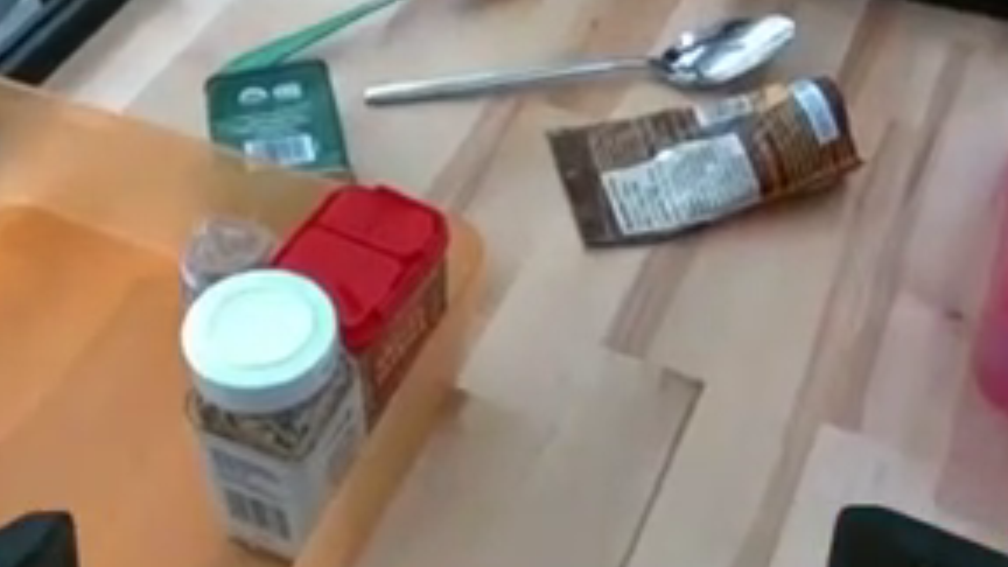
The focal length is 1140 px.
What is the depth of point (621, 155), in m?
0.516
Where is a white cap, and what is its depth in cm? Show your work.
Location: (264, 316)
Edges: (183, 341), (337, 341)
Size in the image = 337 − 183 = 154 px
Physical size ≈ 4.4 cm
Distance from the camera = focal length × physical size / size in the image = 1140 × 4.4 / 154 = 32.6 cm
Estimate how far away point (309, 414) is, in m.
0.333
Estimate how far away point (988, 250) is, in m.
0.470
